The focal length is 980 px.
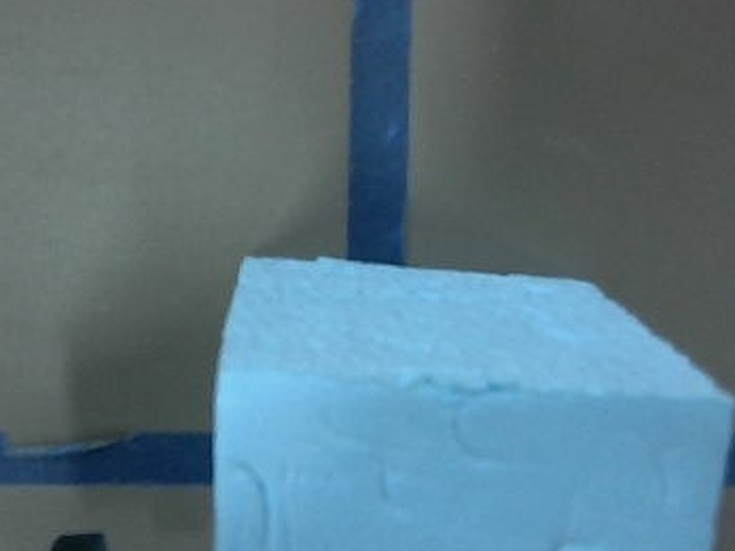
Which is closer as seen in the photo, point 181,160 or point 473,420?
point 473,420

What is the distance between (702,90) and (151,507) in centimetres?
11.8

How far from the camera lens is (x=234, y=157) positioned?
16.2cm

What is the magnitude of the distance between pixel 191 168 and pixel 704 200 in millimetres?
86

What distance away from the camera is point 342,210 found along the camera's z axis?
0.542 ft

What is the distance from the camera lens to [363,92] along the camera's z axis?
16.1 centimetres

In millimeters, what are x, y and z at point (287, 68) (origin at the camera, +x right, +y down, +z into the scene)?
(-13, -34, 159)

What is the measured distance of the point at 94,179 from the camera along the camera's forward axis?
0.161 meters

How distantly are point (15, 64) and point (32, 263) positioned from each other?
3.3 centimetres

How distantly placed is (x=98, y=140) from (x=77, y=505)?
0.065 m

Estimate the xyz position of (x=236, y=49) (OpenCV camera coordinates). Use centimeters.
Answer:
(-2.1, -3.7, 15.7)

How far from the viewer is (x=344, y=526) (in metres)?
0.113

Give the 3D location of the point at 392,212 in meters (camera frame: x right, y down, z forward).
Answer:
(0.004, -0.011, 0.166)

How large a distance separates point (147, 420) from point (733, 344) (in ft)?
0.337

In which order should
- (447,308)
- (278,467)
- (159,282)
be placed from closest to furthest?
1. (278,467)
2. (447,308)
3. (159,282)

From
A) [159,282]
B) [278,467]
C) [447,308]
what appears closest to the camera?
[278,467]

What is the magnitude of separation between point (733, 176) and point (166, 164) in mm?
95

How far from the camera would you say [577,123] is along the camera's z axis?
0.165 metres

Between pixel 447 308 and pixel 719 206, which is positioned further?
pixel 719 206

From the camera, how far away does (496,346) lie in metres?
0.128

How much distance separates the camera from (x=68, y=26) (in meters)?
0.154

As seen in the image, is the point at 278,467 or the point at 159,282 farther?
the point at 159,282

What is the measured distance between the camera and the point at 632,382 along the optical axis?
0.118 m
